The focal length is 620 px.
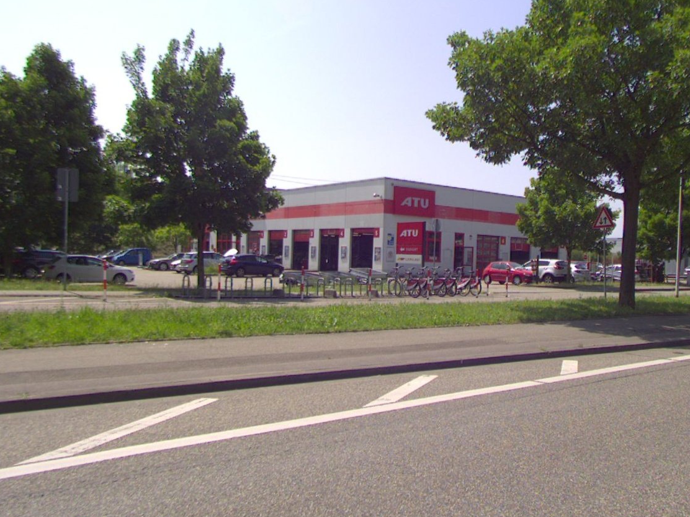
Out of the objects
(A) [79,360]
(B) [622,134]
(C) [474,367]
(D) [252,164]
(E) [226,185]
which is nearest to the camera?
(A) [79,360]

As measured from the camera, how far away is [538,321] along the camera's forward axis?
1441 centimetres

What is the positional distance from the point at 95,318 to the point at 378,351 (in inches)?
192

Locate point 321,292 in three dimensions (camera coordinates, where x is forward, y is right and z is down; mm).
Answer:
(23429, -828, 1225)

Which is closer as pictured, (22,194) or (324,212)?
(22,194)

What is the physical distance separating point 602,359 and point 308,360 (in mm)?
5106

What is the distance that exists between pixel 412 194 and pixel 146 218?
27901 millimetres

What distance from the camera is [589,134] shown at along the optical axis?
1714cm

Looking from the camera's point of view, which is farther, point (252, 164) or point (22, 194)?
point (22, 194)

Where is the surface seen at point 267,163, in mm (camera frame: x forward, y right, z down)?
(21597, -2621, -3156)

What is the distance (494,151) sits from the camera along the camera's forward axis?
658 inches

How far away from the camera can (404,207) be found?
45539 millimetres

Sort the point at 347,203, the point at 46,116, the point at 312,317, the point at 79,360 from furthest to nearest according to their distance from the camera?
the point at 347,203 → the point at 46,116 → the point at 312,317 → the point at 79,360

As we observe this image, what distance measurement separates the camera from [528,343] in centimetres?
1109

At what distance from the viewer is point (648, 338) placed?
12.3m

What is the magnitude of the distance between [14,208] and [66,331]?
18.5 meters

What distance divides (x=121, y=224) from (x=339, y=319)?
12.2m

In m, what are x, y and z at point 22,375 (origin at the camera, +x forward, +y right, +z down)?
(7.62, -3.81, 1.35)

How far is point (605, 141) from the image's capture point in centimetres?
1697

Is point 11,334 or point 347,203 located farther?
point 347,203

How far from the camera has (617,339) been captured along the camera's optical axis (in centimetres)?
1208

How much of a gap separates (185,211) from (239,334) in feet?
32.8

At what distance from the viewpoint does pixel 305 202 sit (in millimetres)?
53746
